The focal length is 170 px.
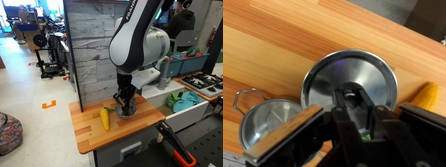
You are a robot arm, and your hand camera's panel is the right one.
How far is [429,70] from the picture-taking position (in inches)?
8.73

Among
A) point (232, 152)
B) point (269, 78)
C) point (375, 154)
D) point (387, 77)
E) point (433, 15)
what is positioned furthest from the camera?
point (433, 15)

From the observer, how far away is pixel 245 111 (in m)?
0.221

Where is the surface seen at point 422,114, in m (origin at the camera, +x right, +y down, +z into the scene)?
(0.060, 0.021, 0.120)

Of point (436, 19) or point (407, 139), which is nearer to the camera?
point (407, 139)

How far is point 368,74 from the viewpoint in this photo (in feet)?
0.610

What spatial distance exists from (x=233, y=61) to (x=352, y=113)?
0.155 metres

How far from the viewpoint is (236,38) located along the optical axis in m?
0.193

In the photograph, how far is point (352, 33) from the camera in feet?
0.660

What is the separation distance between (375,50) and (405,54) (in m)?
0.038

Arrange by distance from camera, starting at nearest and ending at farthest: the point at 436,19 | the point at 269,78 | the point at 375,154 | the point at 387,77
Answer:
1. the point at 375,154
2. the point at 387,77
3. the point at 269,78
4. the point at 436,19

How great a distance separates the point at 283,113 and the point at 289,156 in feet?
0.467

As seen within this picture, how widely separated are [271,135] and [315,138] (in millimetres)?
36

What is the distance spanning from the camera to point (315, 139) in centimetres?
12.1

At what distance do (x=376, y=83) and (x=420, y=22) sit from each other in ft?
1.890

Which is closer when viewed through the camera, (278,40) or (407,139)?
(407,139)

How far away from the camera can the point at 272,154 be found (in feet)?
0.267

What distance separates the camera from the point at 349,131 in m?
0.095

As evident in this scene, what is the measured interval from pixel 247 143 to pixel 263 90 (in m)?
0.069

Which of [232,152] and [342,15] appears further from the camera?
[232,152]

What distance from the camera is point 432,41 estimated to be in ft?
0.692

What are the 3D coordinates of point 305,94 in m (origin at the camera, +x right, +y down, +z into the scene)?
(-0.033, 0.012, 0.191)

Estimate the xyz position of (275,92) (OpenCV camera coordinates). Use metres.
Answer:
(-0.076, 0.011, 0.216)
